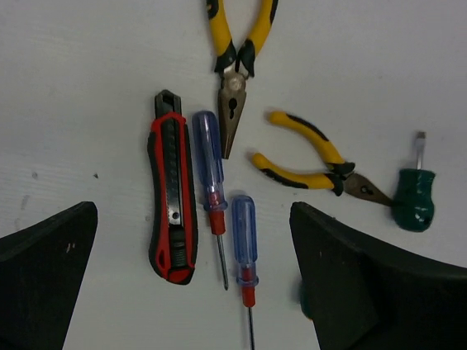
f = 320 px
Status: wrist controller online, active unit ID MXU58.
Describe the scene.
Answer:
Several hand tools lie spread out on a pale surface, including a red and black utility knife, two yellow and black pliers, and screwdrivers with blue or green handles. Dark gripper fingers show at the lower edges of the view. The lighting is dim.
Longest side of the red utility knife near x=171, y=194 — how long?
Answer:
153 mm.
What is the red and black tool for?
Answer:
Cutting materials
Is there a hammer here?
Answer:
No, there is no hammer.
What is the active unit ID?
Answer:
The active unit ID is MXU58.
